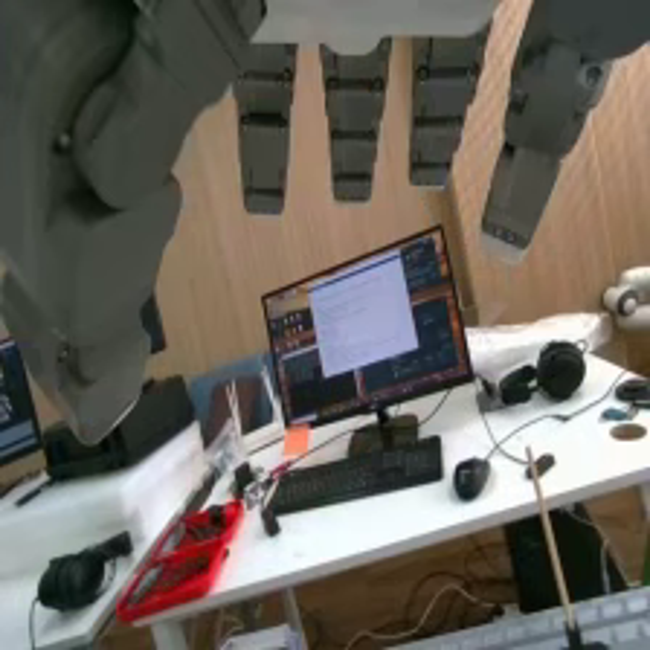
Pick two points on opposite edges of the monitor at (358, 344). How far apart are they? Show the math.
True size ≈ 53.7 cm
Edges: (273, 362), (464, 324)
Size in the image = √((464 - 273)² + (362 - 324)²) = 195 px
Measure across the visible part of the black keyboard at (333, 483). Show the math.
True size ≈ 40.9 cm
Edges: (275, 498), (438, 458)
Size in the image = √((438 - 275)² + (498 - 458)²) = 168 px
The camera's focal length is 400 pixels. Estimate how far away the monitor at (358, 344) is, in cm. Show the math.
Distance = focal length · true size / size in the image = 400 · 53.7 / 195 = 110.2 cm
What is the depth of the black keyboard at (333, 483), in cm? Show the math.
Distance = focal length · true size / size in the image = 400 · 40.9 / 168 = 97.4 cm
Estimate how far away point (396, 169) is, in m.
2.56
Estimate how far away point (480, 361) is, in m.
1.09
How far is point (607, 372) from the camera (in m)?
1.01
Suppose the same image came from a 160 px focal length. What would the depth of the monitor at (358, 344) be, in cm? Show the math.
Distance = focal length · true size / size in the image = 160 · 53.7 / 195 = 44.1 cm
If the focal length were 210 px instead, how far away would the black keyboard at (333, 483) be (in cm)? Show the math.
Distance = focal length · true size / size in the image = 210 · 40.9 / 168 = 51.1 cm
